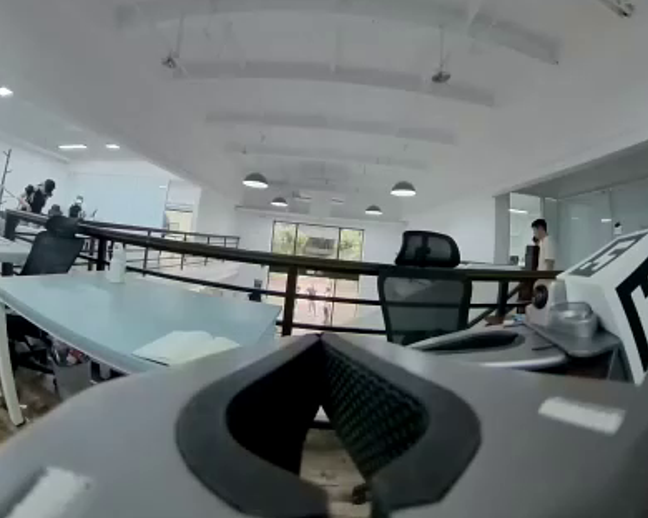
the notebook at (185, 346) camera range = 0.69 meters
z offset the point at (306, 115) from the point at (311, 85) = 0.96 meters
distance between the notebook at (185, 346) and the point at (200, 82) = 4.67 meters
the point at (200, 82) depth estimate = 3.43 meters
the point at (371, 43)-the point at (439, 123) closer to camera = the point at (371, 43)
depth of the point at (165, 151) = 3.80 meters
the point at (306, 98) depth = 3.98 meters
